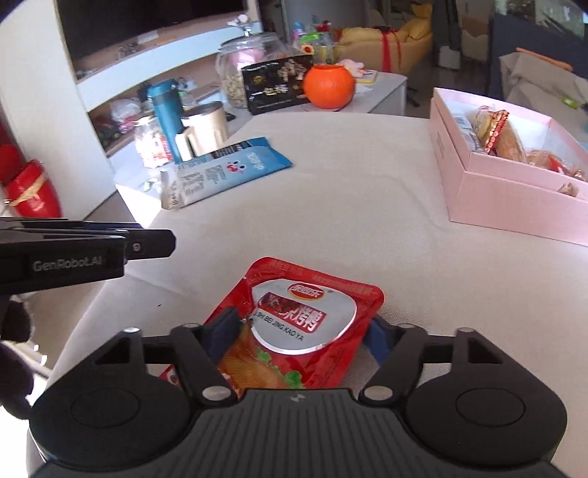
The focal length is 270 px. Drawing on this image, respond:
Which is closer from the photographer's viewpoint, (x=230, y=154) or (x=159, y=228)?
(x=159, y=228)

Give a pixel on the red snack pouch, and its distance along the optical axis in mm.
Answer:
[308,323], 121 mm

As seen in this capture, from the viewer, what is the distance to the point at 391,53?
1.43 metres

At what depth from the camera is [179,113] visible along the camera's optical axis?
19.50 inches

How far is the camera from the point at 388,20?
3.65 meters

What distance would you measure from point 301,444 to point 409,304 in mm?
141

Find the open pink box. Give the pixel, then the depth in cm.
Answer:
[507, 191], 16.3 cm

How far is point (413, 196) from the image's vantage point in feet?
0.77

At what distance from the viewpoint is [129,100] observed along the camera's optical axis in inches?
55.69

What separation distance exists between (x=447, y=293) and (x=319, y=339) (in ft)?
0.34

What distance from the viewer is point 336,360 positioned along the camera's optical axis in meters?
0.11

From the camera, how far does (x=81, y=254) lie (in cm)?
8.2

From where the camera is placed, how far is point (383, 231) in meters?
0.21

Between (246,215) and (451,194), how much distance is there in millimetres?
182

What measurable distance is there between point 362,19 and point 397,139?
5249 millimetres

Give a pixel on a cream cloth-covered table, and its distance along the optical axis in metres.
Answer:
[348,191], 0.250 metres

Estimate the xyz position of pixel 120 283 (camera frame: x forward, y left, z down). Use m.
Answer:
(0.206, 0.159, 0.032)

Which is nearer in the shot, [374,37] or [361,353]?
[361,353]

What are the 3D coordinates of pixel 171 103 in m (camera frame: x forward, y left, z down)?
(0.471, 0.265, -0.300)
